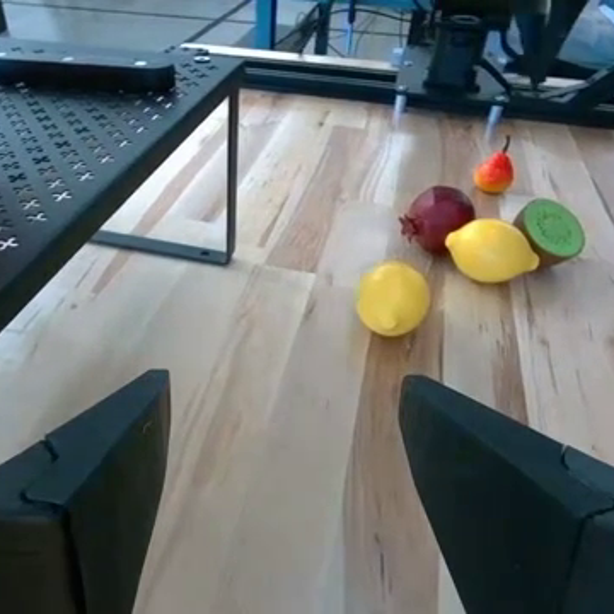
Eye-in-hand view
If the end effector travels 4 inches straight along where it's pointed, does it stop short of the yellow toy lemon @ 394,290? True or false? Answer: True.
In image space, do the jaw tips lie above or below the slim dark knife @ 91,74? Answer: Below.
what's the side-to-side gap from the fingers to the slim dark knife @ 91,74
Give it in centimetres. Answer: left 9
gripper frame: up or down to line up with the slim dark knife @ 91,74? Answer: up
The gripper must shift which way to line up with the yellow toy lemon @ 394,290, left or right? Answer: right
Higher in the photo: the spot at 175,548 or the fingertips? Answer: The fingertips.
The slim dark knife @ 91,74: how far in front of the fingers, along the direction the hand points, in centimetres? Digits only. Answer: 20
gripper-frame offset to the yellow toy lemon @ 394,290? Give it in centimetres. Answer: right 8, down 4, forward 21
